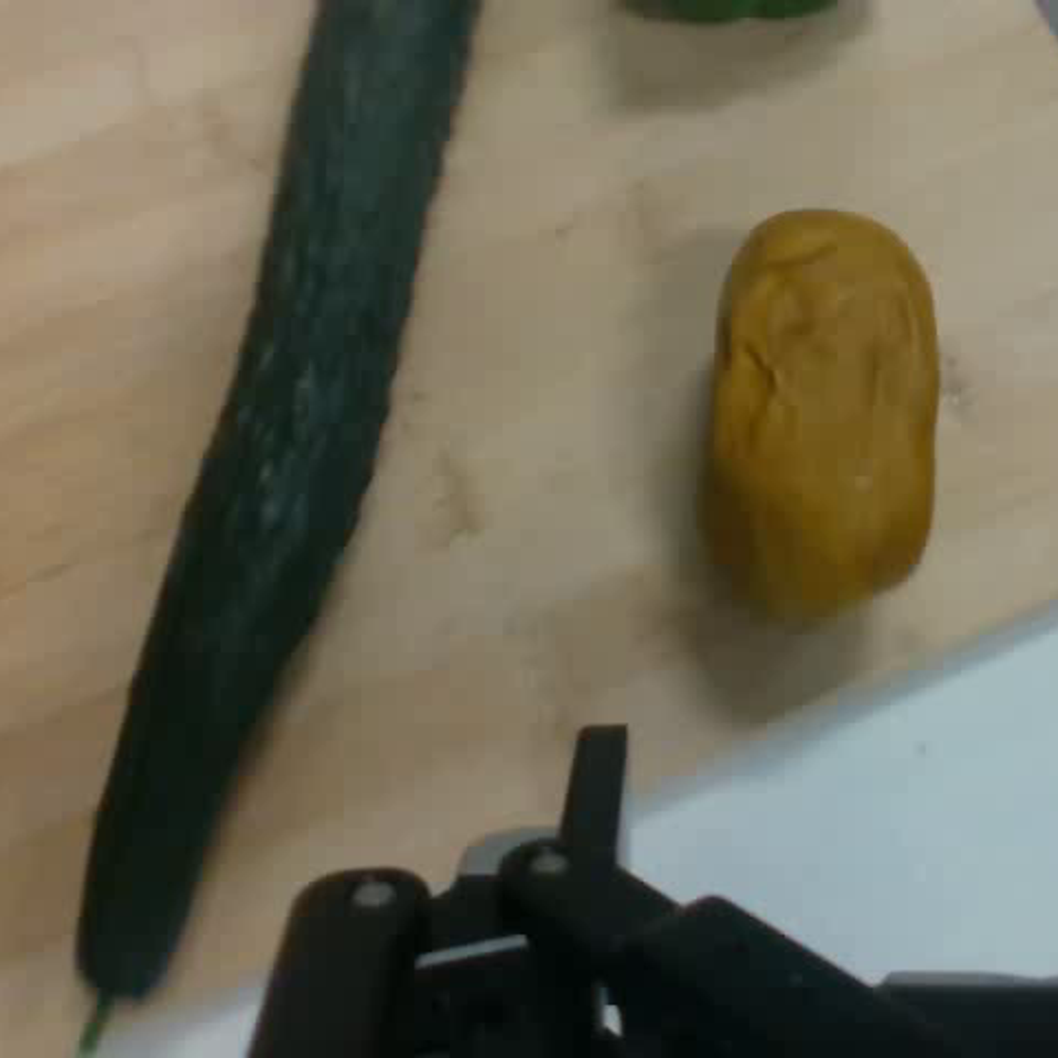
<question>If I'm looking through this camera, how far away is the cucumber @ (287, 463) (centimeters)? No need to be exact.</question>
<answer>29 centimeters.</answer>
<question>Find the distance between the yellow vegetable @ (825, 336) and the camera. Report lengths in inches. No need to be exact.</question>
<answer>11 inches.</answer>
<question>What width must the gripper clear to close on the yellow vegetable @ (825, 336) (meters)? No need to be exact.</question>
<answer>0.05 meters.</answer>
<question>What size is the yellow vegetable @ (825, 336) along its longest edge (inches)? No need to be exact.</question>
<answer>3 inches.</answer>
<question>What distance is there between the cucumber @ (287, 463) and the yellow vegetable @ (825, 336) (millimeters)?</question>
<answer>118 millimeters.</answer>
